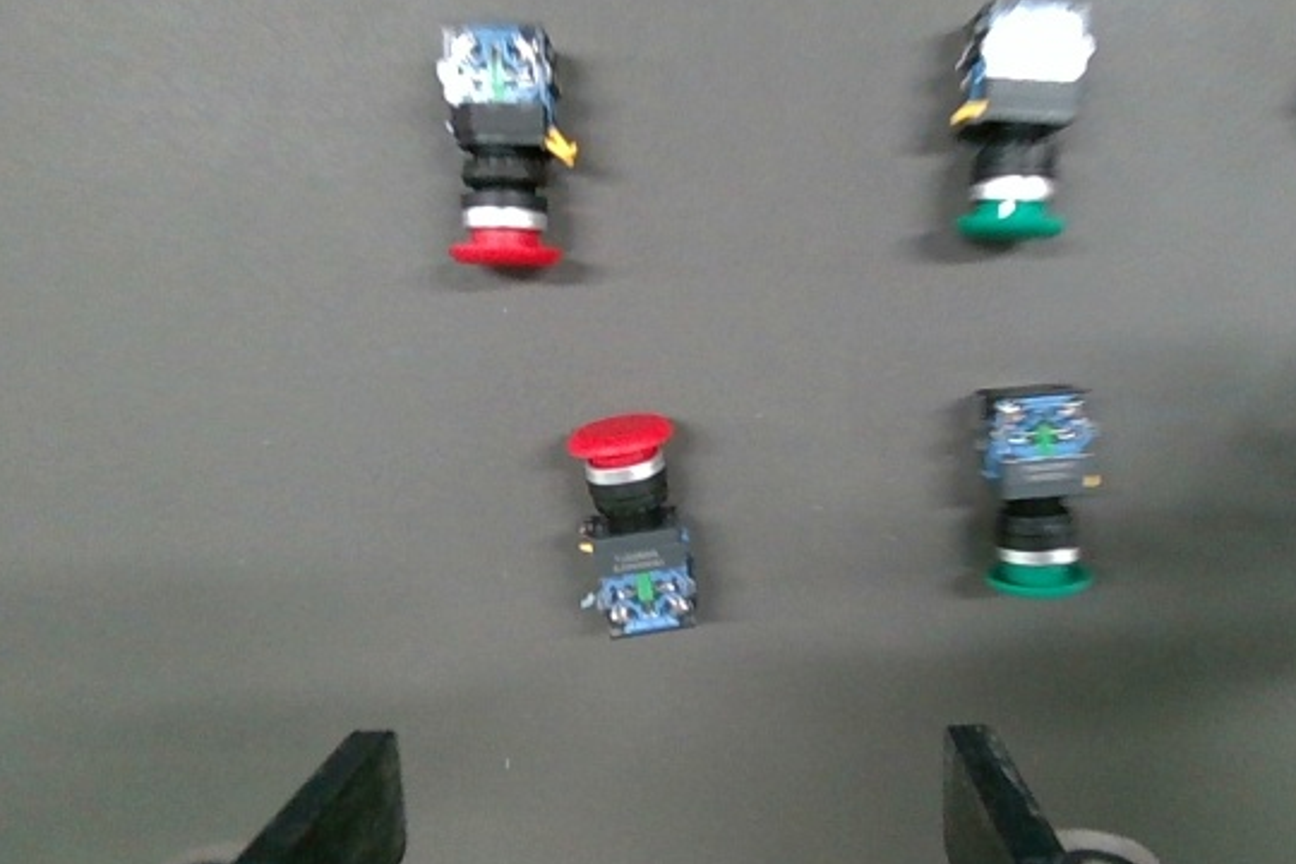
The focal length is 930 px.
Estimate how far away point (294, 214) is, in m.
0.340
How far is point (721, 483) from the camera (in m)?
0.370
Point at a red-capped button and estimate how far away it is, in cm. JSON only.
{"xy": [622, 440], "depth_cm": 33.3}
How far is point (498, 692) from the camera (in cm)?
38.3
